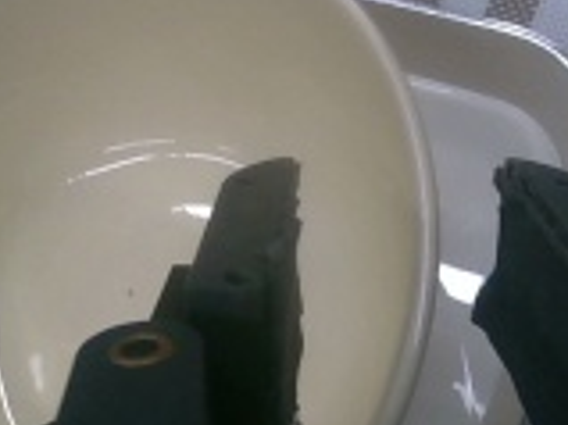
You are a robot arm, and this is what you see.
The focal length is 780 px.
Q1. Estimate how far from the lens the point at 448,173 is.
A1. 0.17 m.

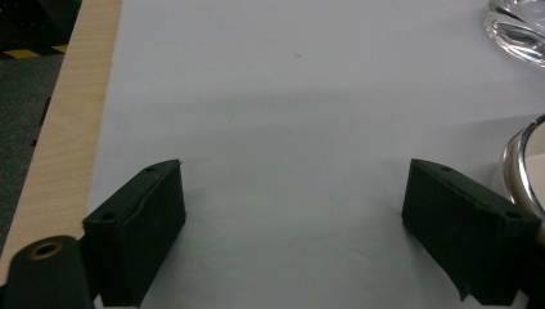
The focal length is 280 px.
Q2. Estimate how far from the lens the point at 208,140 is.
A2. 0.10 m.

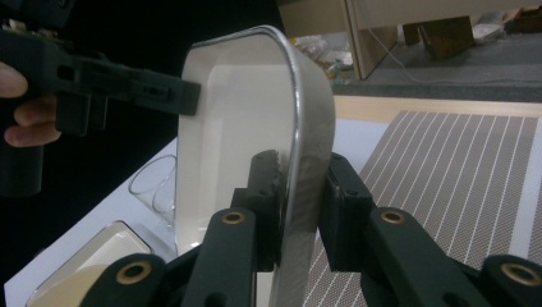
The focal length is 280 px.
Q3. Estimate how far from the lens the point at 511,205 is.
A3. 0.25 m.

